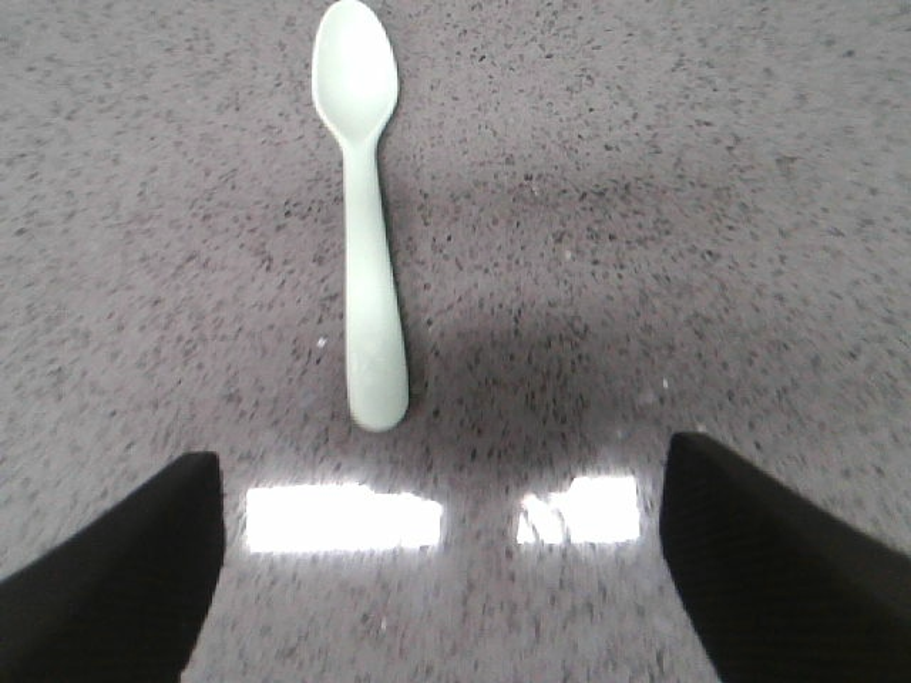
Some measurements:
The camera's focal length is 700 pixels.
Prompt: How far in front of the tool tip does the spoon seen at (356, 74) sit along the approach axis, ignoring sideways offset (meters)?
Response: 0.176

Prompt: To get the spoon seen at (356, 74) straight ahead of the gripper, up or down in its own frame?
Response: up

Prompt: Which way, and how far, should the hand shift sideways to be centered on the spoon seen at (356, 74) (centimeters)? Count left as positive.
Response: 2.8

